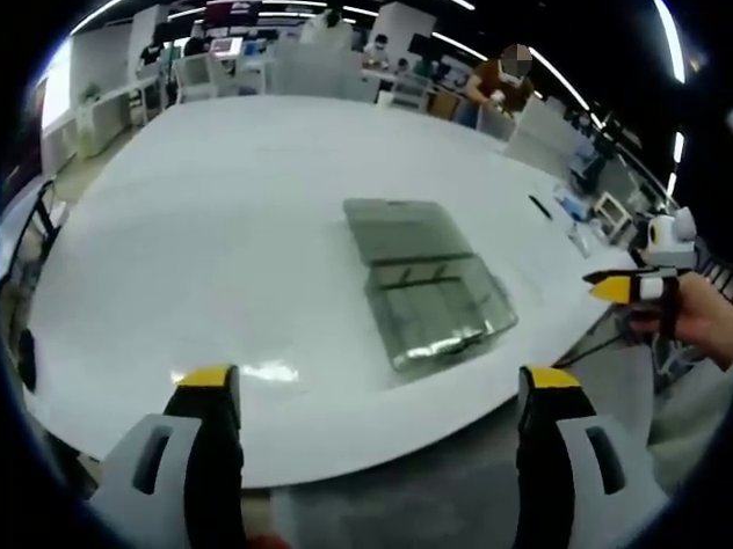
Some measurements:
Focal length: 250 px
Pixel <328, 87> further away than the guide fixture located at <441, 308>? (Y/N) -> Y
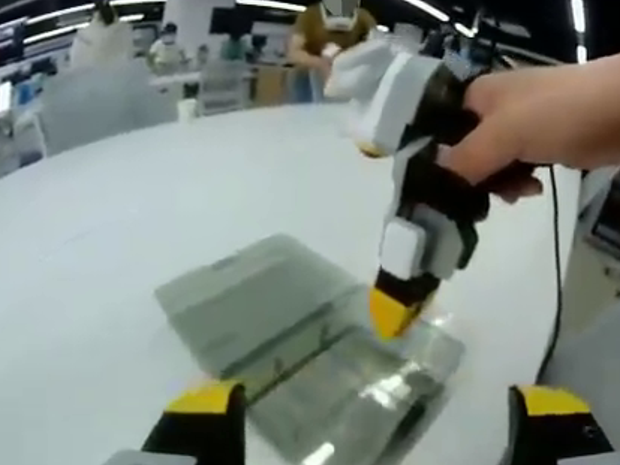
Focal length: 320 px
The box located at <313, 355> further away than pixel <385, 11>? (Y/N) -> N
